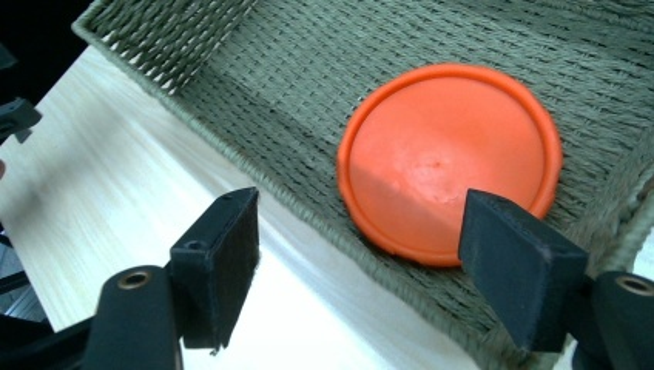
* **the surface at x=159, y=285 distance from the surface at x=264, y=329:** 221 millimeters
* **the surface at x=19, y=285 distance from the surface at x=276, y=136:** 1548 millimeters
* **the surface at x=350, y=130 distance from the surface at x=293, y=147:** 64 millimeters
